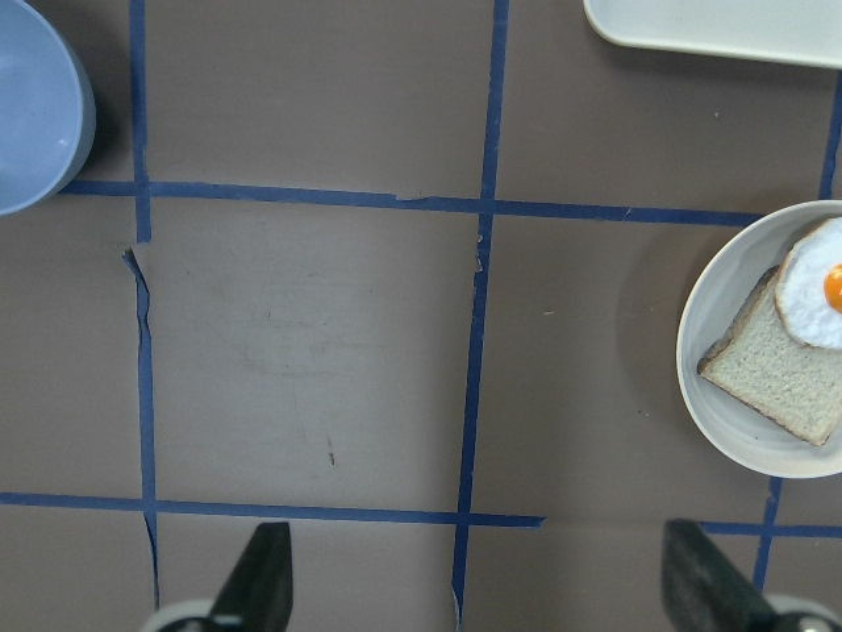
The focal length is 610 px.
The TCP must translate sideways to align with the bread, by 24.7 centimeters to the right.
Moving straight along its axis, the tool tip reaches the level of the bread after 28.0 centimeters.
